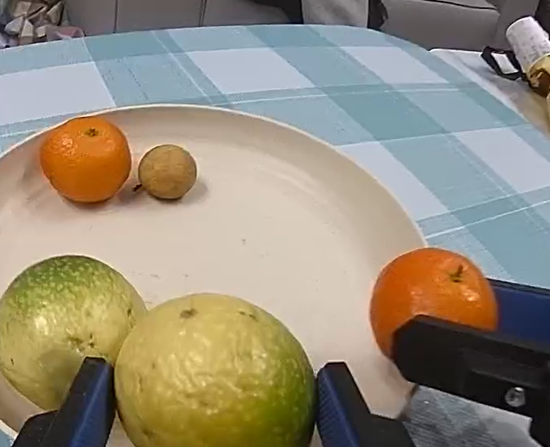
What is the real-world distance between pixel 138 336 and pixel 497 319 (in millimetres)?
113

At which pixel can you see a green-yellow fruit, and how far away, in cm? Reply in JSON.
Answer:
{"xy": [64, 329], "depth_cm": 12.2}

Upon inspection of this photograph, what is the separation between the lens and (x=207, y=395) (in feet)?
0.322

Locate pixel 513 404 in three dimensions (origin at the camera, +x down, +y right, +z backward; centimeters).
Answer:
(4.3, 5.9, -10.6)

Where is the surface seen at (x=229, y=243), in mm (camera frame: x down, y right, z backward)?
(9, -20, -218)

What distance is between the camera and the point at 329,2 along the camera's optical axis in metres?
0.967

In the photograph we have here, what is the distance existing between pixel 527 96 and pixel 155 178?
0.713 m

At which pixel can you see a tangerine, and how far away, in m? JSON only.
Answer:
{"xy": [86, 160], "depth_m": 0.201}

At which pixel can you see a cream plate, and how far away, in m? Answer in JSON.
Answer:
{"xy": [276, 229], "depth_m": 0.231}

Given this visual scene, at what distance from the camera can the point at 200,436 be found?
0.096 meters

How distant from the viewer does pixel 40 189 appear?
8.42 inches

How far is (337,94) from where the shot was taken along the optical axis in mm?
363

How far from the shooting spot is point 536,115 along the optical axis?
670 millimetres

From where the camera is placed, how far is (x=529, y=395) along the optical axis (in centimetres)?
10.3

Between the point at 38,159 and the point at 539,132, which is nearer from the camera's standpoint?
the point at 38,159

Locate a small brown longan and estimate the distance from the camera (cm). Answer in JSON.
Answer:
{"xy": [168, 171], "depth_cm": 22.1}

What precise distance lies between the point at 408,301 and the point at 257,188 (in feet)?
0.407

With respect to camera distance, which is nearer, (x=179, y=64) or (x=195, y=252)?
(x=195, y=252)

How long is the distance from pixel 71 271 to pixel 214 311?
0.050 m

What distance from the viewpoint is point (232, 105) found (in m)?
0.323

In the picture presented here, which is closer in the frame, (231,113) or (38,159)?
(38,159)
